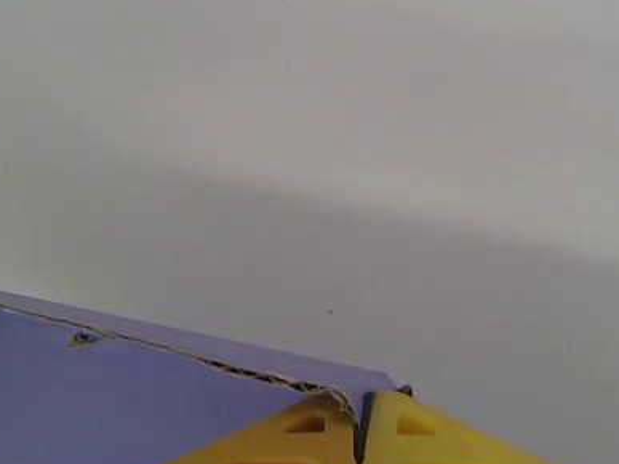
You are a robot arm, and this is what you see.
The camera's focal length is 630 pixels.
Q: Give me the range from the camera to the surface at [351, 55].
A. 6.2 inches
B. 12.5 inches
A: B. 12.5 inches
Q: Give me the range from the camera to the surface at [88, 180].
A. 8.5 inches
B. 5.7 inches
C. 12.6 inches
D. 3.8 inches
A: C. 12.6 inches
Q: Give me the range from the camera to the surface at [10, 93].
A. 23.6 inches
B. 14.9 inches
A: B. 14.9 inches
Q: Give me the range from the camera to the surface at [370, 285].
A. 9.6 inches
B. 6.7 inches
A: A. 9.6 inches
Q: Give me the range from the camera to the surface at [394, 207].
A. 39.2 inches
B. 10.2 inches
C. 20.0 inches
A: B. 10.2 inches
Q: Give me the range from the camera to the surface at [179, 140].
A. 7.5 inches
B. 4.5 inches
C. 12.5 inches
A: C. 12.5 inches
